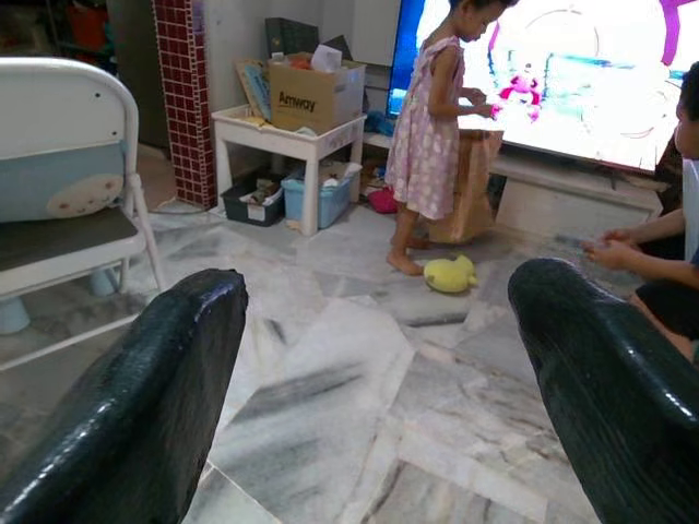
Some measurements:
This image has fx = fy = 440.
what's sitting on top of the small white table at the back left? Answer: An open cardboard box
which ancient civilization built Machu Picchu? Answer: Machu Picchu was built by the Inca.
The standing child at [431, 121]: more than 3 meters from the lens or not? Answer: No
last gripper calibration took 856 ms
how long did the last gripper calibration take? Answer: The last gripper calibration took 856 ms.
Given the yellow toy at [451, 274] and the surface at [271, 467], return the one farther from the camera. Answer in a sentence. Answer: Of the yellow toy at [451, 274] and the surface at [271, 467], the one farther from the camera is the yellow toy at [451, 274].
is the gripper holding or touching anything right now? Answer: No, the gripper is open with nothing between its fingers.
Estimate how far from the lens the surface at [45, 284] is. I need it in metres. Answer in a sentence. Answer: The picture puts the surface at [45, 284] at a depth of 0.880 meters.
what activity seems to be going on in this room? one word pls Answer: Playing
